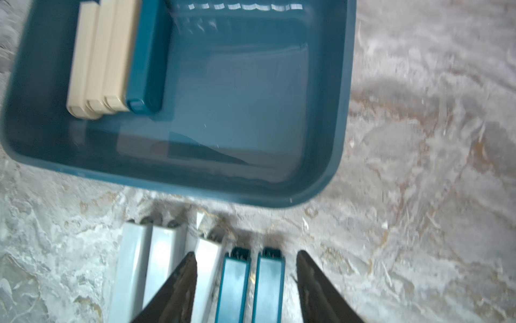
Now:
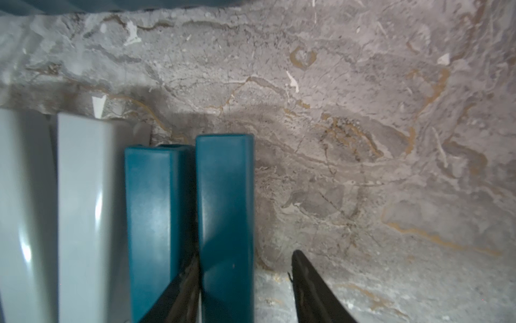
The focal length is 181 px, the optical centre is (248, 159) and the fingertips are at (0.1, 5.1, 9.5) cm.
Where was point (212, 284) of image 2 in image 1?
out of view
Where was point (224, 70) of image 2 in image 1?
[269, 211]
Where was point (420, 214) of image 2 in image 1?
[378, 313]
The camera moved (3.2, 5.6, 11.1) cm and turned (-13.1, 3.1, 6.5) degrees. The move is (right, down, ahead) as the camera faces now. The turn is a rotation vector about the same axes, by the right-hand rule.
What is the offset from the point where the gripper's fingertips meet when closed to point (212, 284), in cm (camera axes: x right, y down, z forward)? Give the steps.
Match in image 1: out of view, so can't triangulate
Depth by eye ≈ 8.8 cm
Right of the camera ≈ -1.8 cm
Down from the camera ≈ 5.7 cm
From the fingertips = (right, down, depth) - fingertips = (-1.8, 5.7, 8.8) - (0.1, 5.1, 9.5) = (-1.9, 0.6, -0.7) cm
If I closed now, would that point be between the fingertips? yes
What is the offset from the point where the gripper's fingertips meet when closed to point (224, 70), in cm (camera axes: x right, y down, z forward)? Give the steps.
Match in image 1: (269, 211)
Lens distortion: small, but non-square pixels can throw off triangulation
Depth by eye ≈ 11.0 cm
Right of the camera ≈ -1.4 cm
Down from the camera ≈ -5.1 cm
From the fingertips = (right, down, depth) - fingertips = (-1.4, -5.1, 11.0) - (0.1, 5.1, 9.5) = (-1.5, -10.2, 1.5) cm
If I closed now, would that point be between the fingertips? no
